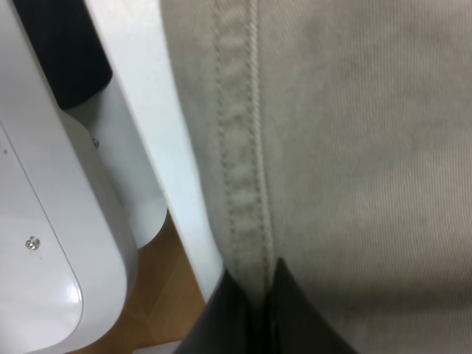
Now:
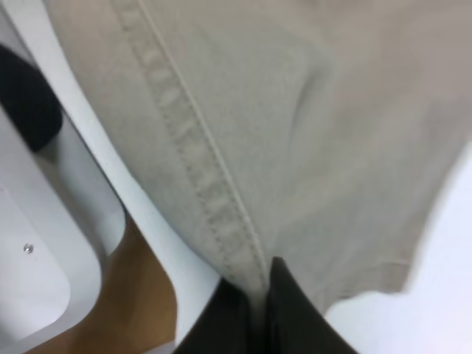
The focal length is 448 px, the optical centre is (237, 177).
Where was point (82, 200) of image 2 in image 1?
[119, 175]
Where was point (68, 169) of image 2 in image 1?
[108, 133]
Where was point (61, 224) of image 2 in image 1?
[83, 216]
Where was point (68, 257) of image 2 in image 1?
[86, 262]
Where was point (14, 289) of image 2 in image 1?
[7, 293]
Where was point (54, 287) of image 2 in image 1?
[60, 300]
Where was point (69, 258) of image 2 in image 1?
[87, 265]
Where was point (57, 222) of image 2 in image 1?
[78, 212]
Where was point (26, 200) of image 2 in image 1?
[39, 174]
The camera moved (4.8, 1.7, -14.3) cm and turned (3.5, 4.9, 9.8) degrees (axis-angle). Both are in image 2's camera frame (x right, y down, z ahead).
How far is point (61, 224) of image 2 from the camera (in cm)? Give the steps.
Same point in image 1: (83, 216)
Lens distortion: small
Without the rotation = (83, 216) rotated by (-3.5, -4.9, -9.8) degrees = (49, 276)
Parallax in y = 276 − 224 = 52 px
Pixels from centre = 276 − 177 = 99 px
Depth = (focal length × move down − pixels from centre × move ahead) ÷ parallax = (448 × 1.7 − 99 × (-14.3)) ÷ 52 = (761.6 − (-1415.7)) ÷ 52 = 2177.3 ÷ 52 = 41.9 cm
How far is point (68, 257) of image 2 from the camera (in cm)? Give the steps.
Same point in image 1: (86, 262)
Lens distortion: small
Without the rotation = (86, 262) rotated by (-3.5, -4.9, -9.8) degrees = (60, 323)
Parallax in y = 323 − 257 = 66 px
Pixels from centre = 323 − 177 = 146 px
Depth = (focal length × move down − pixels from centre × move ahead) ÷ parallax = (448 × 1.7 − 146 × (-14.3)) ÷ 66 = (761.6 − (-2087.8)) ÷ 66 = 2849.4 ÷ 66 = 43.2 cm
